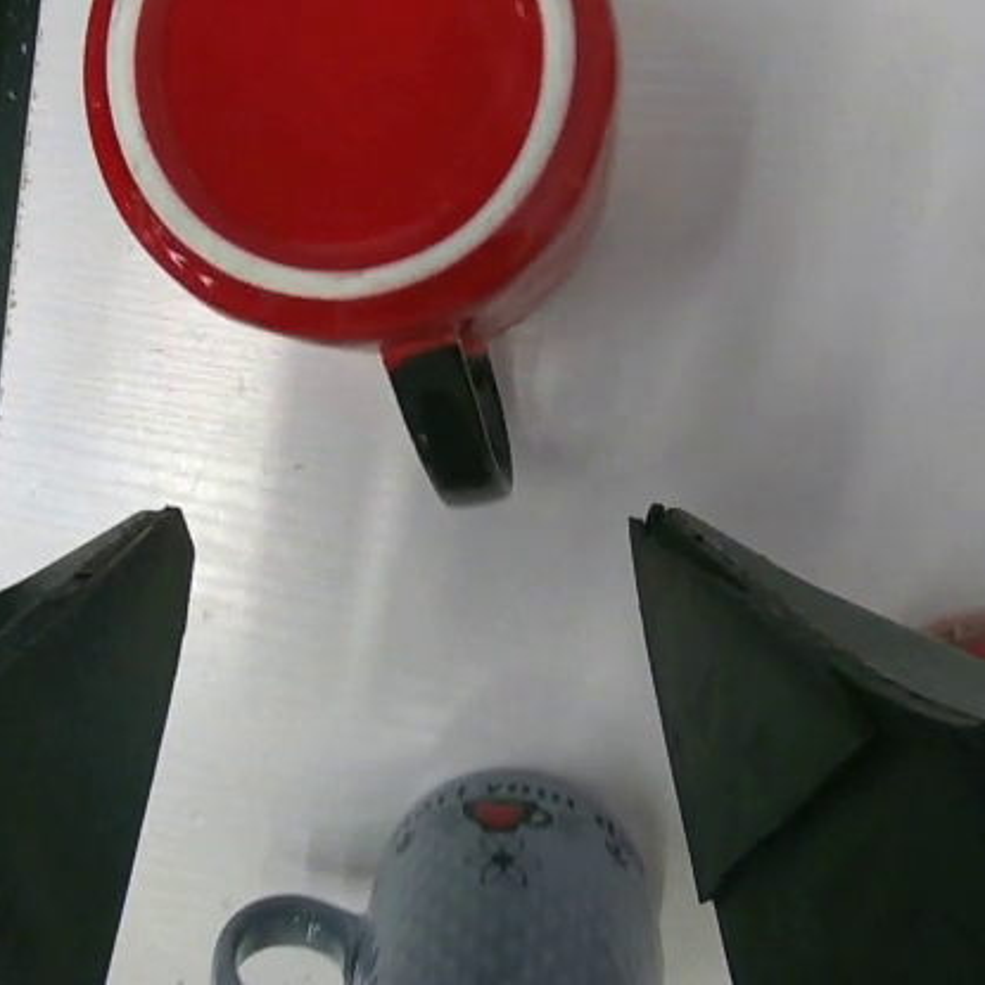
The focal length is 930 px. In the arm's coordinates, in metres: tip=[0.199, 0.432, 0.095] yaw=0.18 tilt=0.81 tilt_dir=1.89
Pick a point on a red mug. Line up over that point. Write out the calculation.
Red mug: pixel (350, 60)
Spot straight below the gripper: (432, 507)
Error right in the picture ≈ -0.007 m
Error up in the picture ≈ 0.072 m
Picture right, in the arm's axes = (cos(yaw), sin(yaw)) = (cos(0.18), sin(0.18)) = (0.984, 0.179)
Picture up, in the arm's axes = (-sin(yaw), cos(yaw)) = (-0.179, 0.984)
Move = error right · picture right + error up · picture up = -0.007 · (0.984, 0.179) + 0.072 · (-0.179, 0.984) = (-0.020, 0.070) m
Target = tip + move = (0.199, 0.432) + (-0.020, 0.070) = (0.179, 0.502) m
Distance to move = √((-0.020)² + 0.070²) = 0.073 m
Lined up already (within 0.02 m)? 0.073 ≥ 0.02, so no
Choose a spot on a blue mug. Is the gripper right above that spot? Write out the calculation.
Blue mug: pixel (506, 884)
Spot straight below the gripper: (432, 507)
Error right in the picture ≈ 0.014 m
Error up in the picture ≈ -0.078 m
Picture right, in the arm's axes = (cos(yaw), sin(yaw)) = (cos(0.18), sin(0.18)) = (0.984, 0.179)
Picture up, in the arm's axes = (-sin(yaw), cos(yaw)) = (-0.179, 0.984)
Move = error right · picture right + error up · picture up = 0.014 · (0.984, 0.179) + (-0.078) · (-0.179, 0.984) = (0.028, -0.074) m
Target = tip + move = (0.199, 0.432) + (0.028, -0.074) = (0.227, 0.358) m
Distance to move = √(0.028² + (-0.074)²) = 0.079 m
Lined up (within 0.02 m)? 0.079 ≥ 0.02, so no
